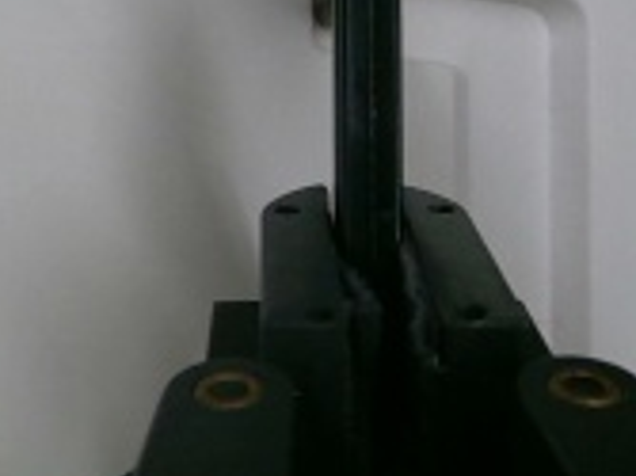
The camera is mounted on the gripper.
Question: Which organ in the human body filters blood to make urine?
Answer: The kidney

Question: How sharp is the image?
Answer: Somewhat blurry

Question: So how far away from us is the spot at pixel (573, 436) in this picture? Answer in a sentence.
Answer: In camera coordinates, the spot at pixel (573, 436) has a depth of 0.066 metres.

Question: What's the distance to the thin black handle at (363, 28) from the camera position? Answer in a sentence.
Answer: The camera depth at the thin black handle at (363, 28) is 0.090 metres.

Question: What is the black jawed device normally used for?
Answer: Gripping and holding objects

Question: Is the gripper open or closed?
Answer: Closed on a black rod

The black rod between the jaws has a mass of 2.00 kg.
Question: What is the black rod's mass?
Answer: 2.00 kg

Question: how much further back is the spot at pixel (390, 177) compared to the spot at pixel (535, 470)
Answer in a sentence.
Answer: Along the optical axis, the spot at pixel (390, 177) is offset behind the spot at pixel (535, 470) by 0.023 metres.

